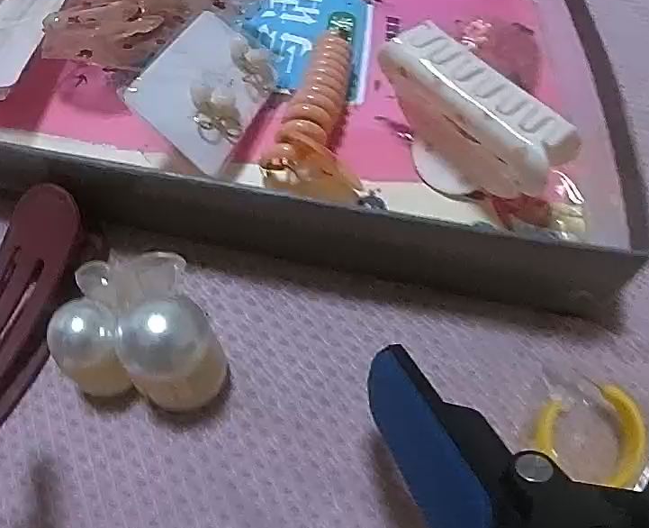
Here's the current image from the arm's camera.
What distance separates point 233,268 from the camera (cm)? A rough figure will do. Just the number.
17
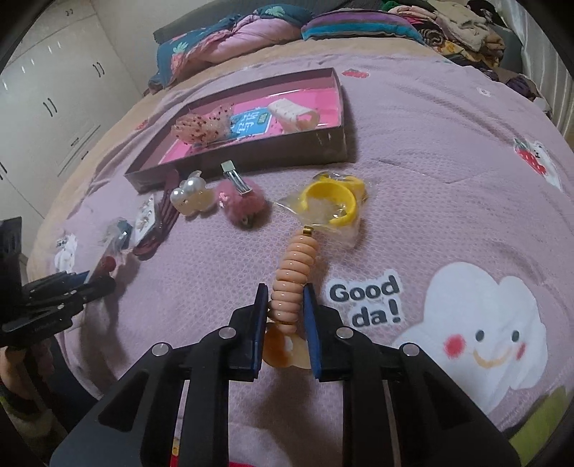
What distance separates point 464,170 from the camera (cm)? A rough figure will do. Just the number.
15
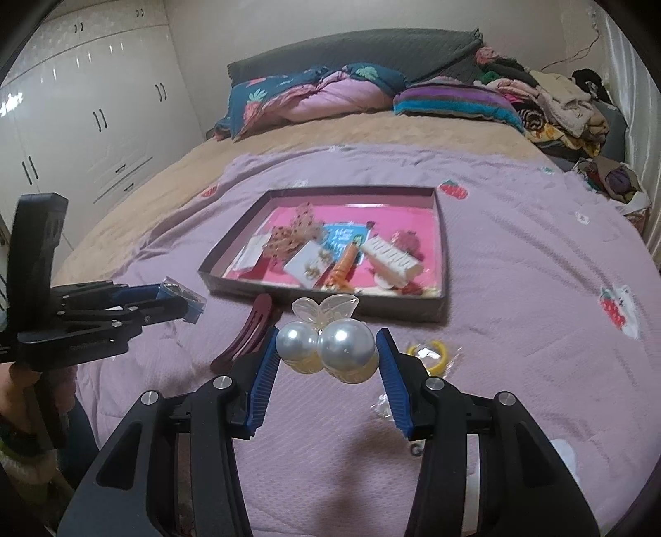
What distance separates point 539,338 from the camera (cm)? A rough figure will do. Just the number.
18
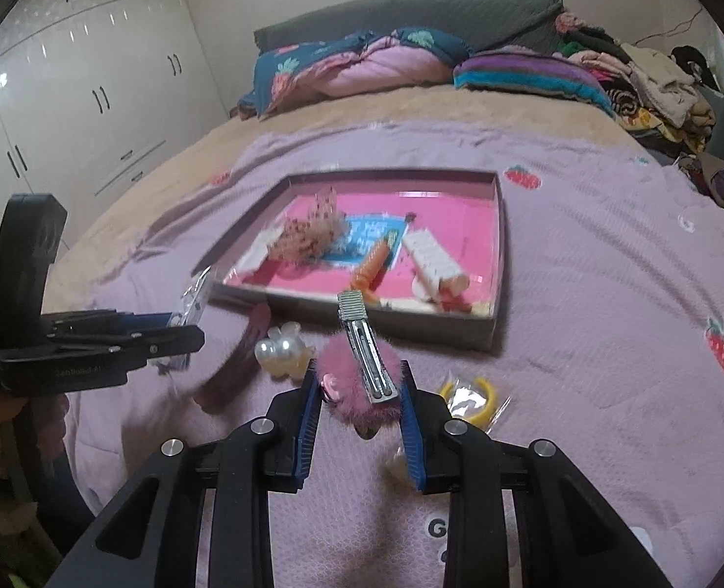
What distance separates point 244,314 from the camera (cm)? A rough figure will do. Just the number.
28
